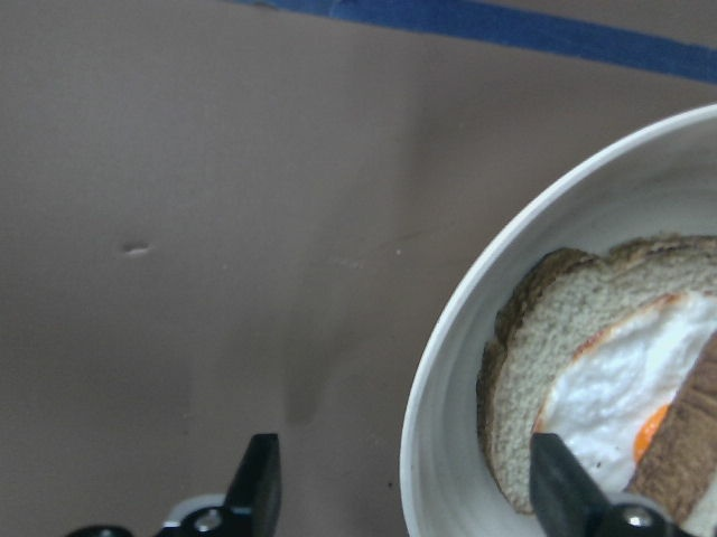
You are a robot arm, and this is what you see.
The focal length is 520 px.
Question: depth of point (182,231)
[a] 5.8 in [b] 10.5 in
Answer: a

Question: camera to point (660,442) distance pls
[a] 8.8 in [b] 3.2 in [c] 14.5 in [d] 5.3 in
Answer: d

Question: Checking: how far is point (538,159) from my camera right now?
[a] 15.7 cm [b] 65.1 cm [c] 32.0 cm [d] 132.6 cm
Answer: a

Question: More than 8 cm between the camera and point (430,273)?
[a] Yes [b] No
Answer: a

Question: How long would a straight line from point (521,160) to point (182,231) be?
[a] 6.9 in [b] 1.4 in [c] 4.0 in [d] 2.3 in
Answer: c

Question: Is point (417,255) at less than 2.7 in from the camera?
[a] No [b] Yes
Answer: a

